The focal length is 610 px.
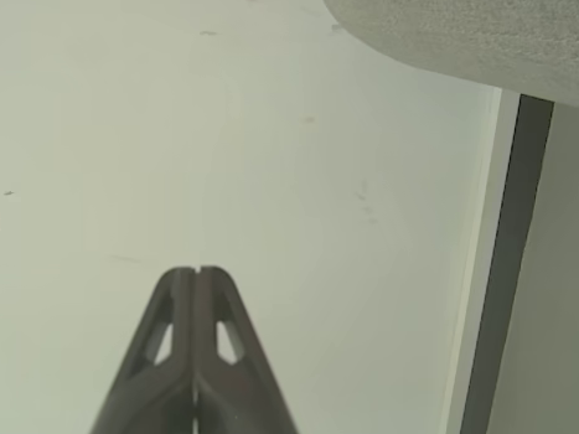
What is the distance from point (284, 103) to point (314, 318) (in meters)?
0.26

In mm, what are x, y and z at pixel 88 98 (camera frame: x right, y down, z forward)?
(-194, -116, 585)

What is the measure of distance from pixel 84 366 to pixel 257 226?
0.27 meters

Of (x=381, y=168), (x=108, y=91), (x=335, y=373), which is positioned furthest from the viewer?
(x=335, y=373)

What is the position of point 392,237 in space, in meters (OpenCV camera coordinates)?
(0.115, 0.023, 0.708)

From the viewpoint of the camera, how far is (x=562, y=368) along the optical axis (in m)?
0.71

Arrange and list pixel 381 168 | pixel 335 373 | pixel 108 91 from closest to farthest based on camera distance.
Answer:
pixel 108 91, pixel 381 168, pixel 335 373

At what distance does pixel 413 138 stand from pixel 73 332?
1.419 ft

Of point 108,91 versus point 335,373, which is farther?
point 335,373

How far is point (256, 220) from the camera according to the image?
66.7 cm

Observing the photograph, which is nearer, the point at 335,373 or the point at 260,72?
the point at 260,72

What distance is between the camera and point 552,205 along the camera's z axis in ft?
2.28

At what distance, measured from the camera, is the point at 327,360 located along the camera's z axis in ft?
2.48

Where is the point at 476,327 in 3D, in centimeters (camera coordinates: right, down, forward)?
(22.8, 13.6, 76.6)

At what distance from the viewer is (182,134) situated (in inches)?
24.29

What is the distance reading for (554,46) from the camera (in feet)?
0.76

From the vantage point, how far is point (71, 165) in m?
0.60

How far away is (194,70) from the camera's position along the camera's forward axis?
1.959 ft

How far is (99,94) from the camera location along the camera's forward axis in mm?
586

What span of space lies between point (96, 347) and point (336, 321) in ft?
0.94

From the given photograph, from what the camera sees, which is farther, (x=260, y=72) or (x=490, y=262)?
(x=490, y=262)

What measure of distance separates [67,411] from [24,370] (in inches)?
3.05

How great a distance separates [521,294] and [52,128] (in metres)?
0.57
